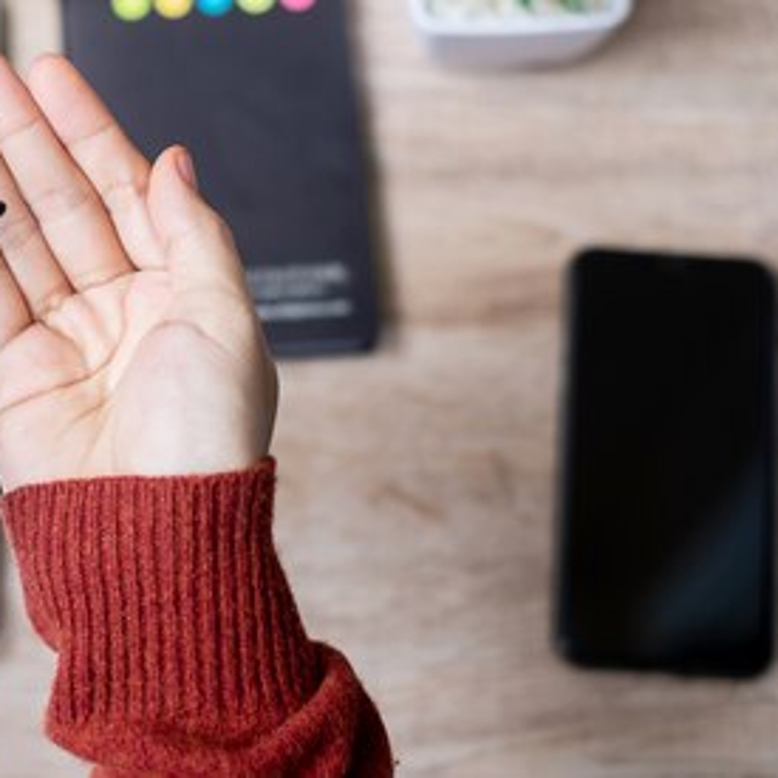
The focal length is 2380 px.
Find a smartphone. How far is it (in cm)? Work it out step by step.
Pixel: (669, 465)
Edge pixels: (669, 256), (669, 669)
Size in pixels = 669 − 256 = 413 px
Real size ≈ 14.4 cm
Depth = focal length × real size ÷ size in pixels = 2380 × 14.4 ÷ 413 = 83.0 cm
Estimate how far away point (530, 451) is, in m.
0.836
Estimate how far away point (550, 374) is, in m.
0.844
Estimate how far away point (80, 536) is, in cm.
70.3
